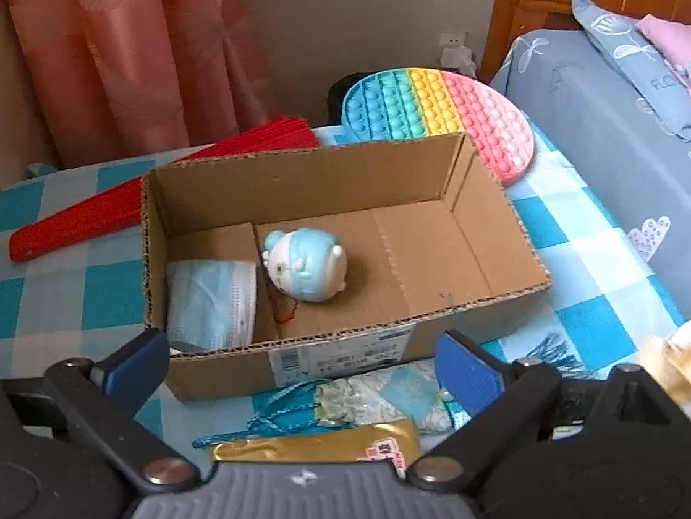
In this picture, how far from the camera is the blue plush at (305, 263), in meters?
About 0.269 meters from the camera.
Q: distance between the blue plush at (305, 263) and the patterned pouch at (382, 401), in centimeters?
Best guess: 9.1 centimeters.
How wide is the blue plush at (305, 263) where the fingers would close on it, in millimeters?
That'd be about 52 millimeters.
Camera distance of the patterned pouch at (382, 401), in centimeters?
I'd say 23.7 centimeters.
